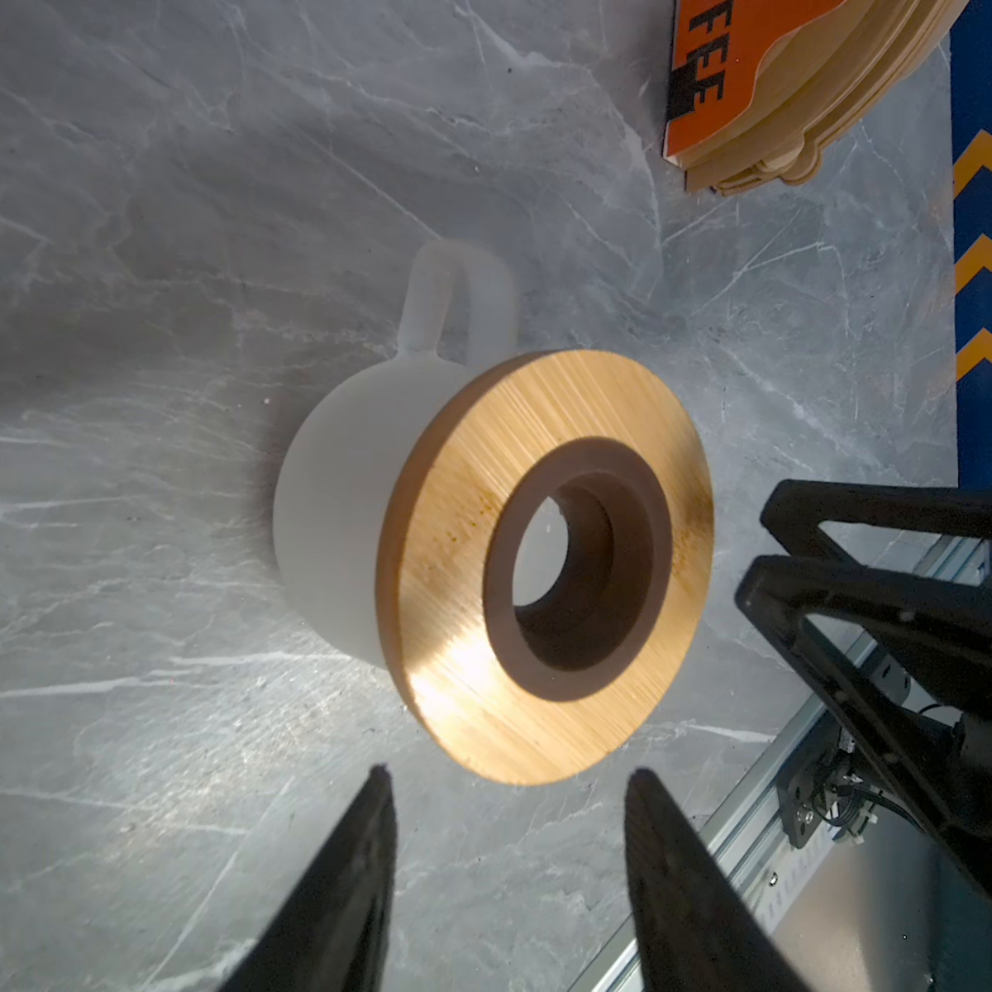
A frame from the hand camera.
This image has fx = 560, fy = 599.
Along where the gripper points, the separation between its tips and the matt dark-brown collar seen at (x=641, y=515) is 64 mm.
Distance from the claw tips to the orange printed strip seen at (x=770, y=42) is estimated at 278 mm.
With respect to the gripper tips, the lateral displacement of the matt dark-brown collar seen at (x=641, y=515) is 35 mm right.
